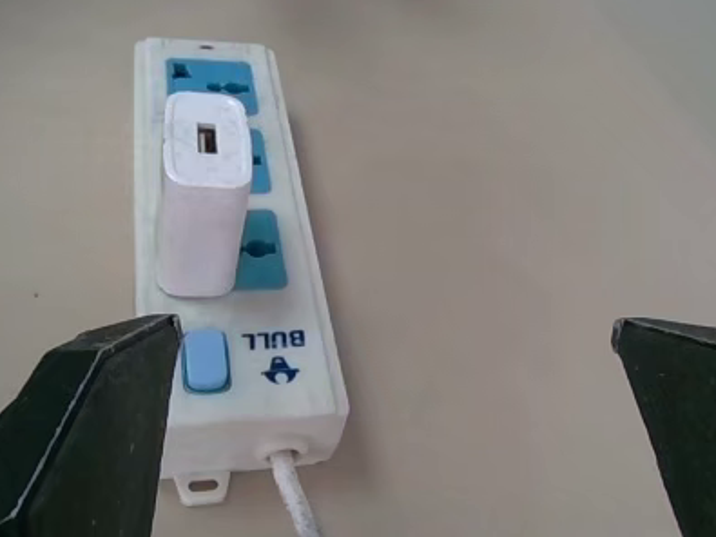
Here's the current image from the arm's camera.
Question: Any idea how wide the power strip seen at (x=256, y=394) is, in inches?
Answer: 2.3

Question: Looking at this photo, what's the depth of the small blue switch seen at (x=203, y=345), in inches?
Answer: 8.0

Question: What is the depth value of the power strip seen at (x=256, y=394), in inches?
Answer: 7.9

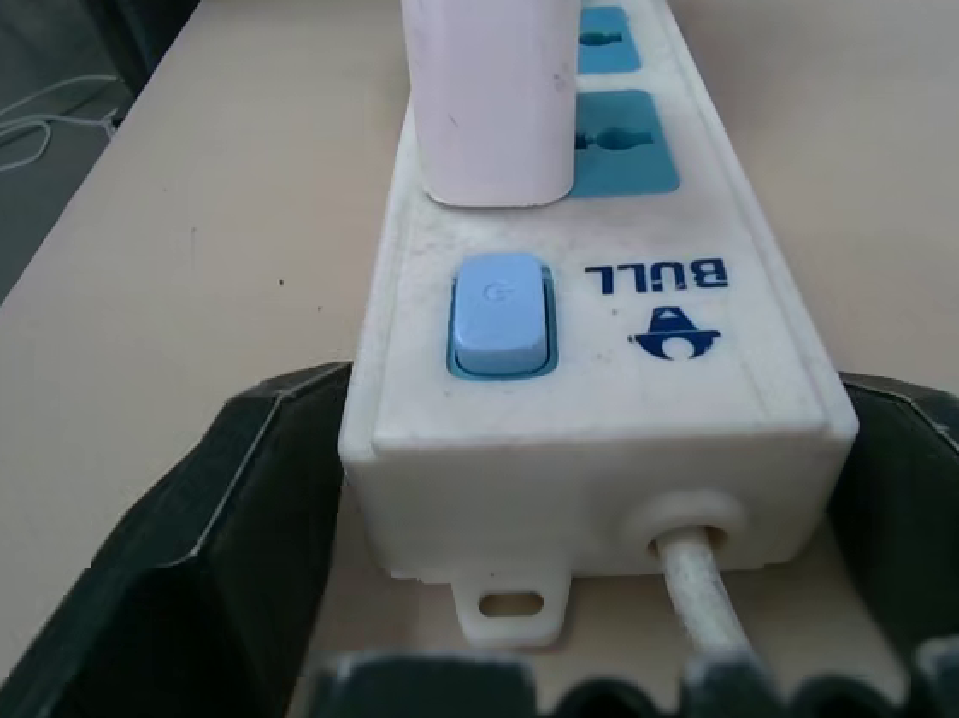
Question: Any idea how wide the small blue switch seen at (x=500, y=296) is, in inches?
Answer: 0.4

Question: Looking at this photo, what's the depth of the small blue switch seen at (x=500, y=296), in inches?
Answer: 3.2

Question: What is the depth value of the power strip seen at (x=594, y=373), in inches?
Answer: 3.0

